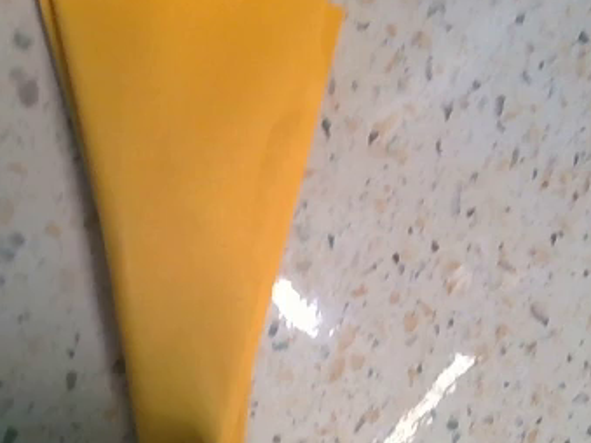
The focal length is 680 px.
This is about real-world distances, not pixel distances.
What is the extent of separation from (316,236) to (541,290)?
5.4 centimetres

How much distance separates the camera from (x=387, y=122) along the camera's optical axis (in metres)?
0.110

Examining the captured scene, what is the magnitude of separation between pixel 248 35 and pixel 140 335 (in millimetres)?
43

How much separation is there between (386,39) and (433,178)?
24mm

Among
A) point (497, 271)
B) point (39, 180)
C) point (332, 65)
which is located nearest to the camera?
point (39, 180)

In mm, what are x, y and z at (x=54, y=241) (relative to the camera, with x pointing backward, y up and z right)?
(-81, -2, -30)

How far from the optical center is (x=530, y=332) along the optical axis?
0.133 metres

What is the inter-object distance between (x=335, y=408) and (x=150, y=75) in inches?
2.30

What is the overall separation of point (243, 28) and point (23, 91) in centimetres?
3.1

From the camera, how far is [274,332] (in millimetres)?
100

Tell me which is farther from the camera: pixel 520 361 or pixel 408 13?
pixel 520 361

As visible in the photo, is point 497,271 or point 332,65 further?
point 497,271

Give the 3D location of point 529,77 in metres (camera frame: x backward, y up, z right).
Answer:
(-0.128, 0.026, 0.041)

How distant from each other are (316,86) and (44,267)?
0.047 meters

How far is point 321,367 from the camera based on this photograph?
0.345 feet

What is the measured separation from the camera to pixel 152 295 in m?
0.086

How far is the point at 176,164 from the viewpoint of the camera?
0.087 metres

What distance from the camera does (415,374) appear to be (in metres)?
0.117

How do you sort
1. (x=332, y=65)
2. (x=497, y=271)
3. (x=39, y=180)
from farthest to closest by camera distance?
(x=497, y=271) > (x=332, y=65) > (x=39, y=180)

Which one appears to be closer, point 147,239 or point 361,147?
point 147,239

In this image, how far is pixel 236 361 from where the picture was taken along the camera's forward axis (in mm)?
94

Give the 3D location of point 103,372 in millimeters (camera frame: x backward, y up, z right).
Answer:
(-85, -20, -25)

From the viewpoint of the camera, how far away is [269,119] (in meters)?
0.095
